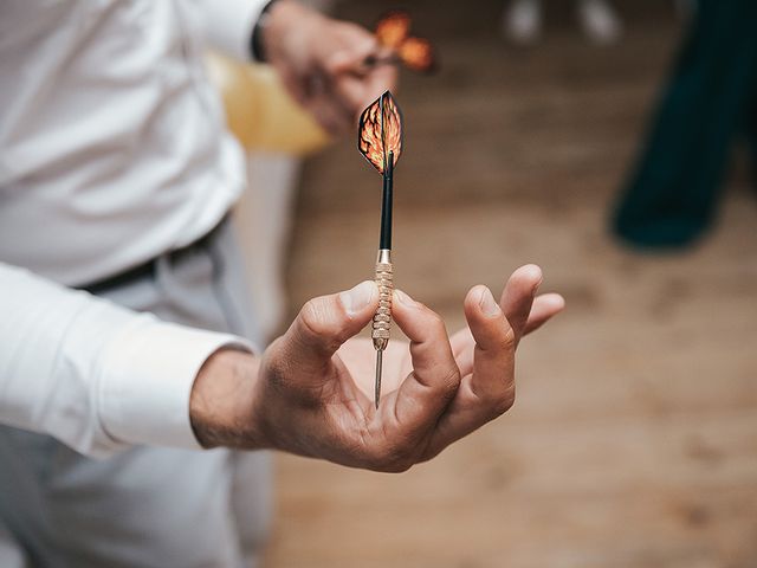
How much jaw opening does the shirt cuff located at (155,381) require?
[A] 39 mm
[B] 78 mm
B
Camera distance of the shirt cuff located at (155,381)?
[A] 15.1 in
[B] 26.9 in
B
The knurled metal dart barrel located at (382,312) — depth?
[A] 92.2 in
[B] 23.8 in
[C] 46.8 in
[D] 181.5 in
B
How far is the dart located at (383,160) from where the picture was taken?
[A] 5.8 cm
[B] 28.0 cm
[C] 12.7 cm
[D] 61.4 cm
D
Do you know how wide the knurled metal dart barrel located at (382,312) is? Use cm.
0.7 cm.
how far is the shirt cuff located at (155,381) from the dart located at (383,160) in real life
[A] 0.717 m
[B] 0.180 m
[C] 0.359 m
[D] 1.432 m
B
